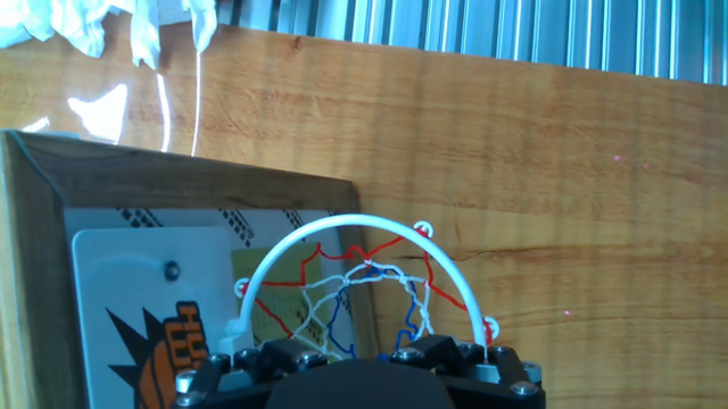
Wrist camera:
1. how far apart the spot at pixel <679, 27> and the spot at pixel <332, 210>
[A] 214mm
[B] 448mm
B
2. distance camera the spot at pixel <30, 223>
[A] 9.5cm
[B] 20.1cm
B
